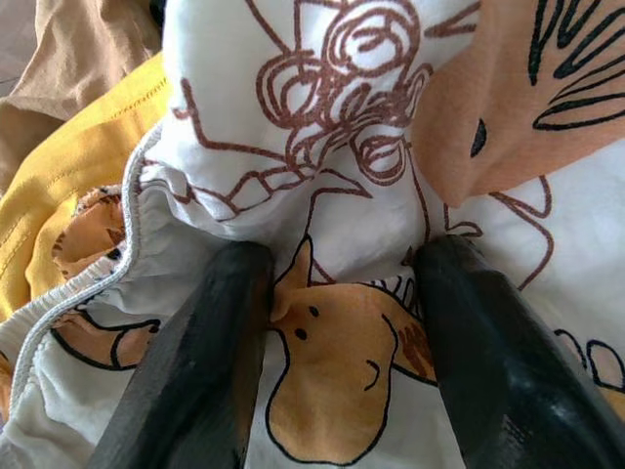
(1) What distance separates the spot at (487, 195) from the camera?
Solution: 3.8 in.
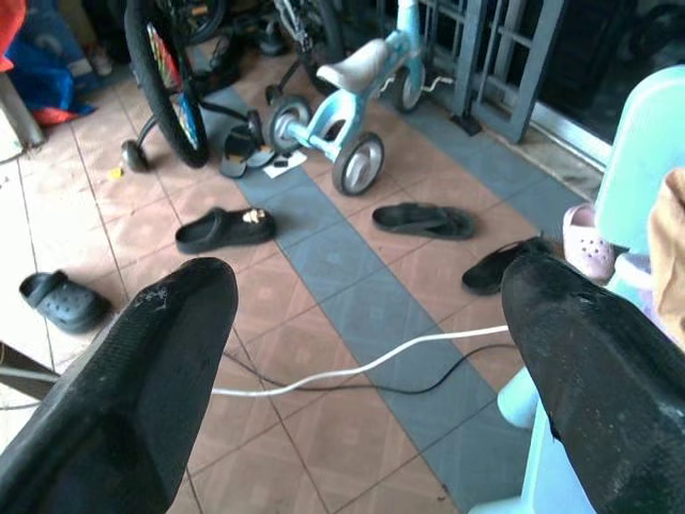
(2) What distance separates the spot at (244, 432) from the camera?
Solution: 33.1 in.
